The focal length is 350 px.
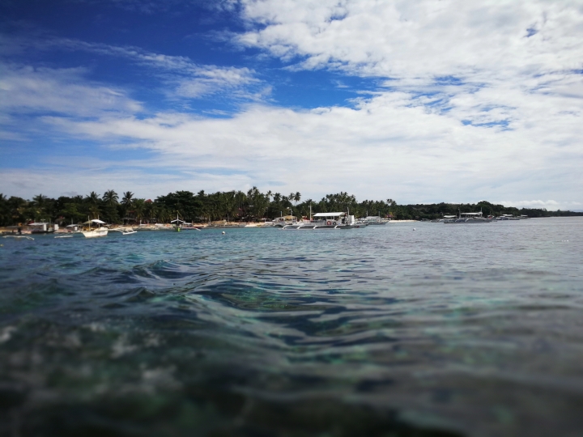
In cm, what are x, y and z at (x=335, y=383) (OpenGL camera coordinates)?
(43, -162, -341)

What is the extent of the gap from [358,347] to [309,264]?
36.2ft

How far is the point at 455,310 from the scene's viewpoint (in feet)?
20.5

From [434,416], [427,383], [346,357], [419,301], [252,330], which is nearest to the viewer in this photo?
[434,416]

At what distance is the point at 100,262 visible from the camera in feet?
53.9

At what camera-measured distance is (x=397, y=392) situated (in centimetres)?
317

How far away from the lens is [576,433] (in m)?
2.53

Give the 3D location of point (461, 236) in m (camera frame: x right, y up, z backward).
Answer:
(18.96, -2.03, -38.66)

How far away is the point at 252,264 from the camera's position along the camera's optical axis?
53.1ft

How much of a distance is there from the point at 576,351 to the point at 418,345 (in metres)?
1.78

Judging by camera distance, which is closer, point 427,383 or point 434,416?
point 434,416

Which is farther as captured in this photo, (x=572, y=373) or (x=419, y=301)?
(x=419, y=301)

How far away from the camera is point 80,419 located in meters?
2.85

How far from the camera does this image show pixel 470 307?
639 centimetres

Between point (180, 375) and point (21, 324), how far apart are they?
11.6ft

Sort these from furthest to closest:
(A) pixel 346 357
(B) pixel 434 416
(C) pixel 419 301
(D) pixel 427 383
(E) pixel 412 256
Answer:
1. (E) pixel 412 256
2. (C) pixel 419 301
3. (A) pixel 346 357
4. (D) pixel 427 383
5. (B) pixel 434 416

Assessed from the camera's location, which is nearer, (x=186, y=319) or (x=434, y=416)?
(x=434, y=416)

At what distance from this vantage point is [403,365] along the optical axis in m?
3.80

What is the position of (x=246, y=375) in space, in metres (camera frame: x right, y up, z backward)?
(-0.48, -1.67, -3.70)

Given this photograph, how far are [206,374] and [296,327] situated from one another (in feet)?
7.19

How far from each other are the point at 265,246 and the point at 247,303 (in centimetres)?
2215

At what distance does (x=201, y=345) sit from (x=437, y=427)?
3102mm

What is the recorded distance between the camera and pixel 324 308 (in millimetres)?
6840
